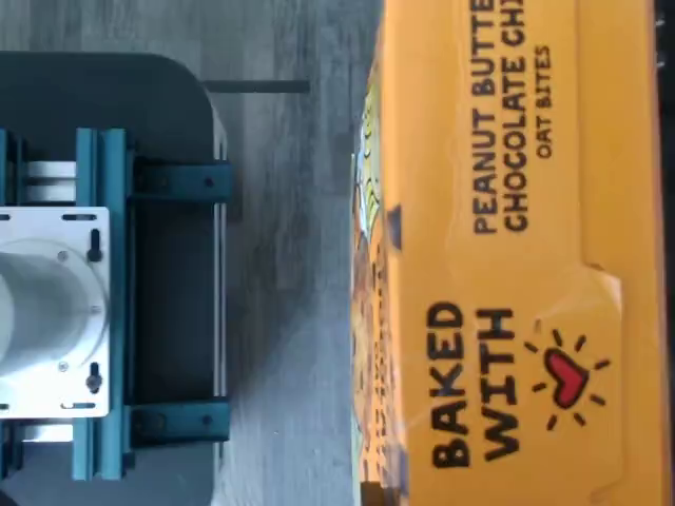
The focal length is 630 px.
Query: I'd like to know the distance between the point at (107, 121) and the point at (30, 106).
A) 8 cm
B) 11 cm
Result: A
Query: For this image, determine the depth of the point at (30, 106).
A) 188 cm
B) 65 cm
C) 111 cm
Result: B
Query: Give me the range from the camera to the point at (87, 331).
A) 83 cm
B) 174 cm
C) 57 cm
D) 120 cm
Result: C
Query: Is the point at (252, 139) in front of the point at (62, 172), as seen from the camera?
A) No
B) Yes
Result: A
